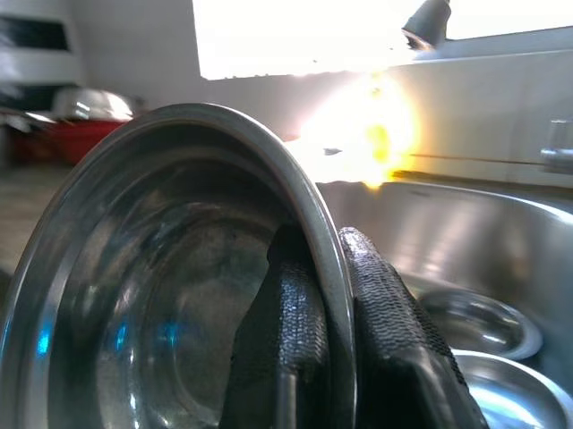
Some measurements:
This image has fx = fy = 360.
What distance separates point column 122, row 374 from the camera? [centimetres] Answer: 14.8
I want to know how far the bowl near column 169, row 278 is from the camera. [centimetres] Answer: 15.3
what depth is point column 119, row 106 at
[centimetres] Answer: 91.0
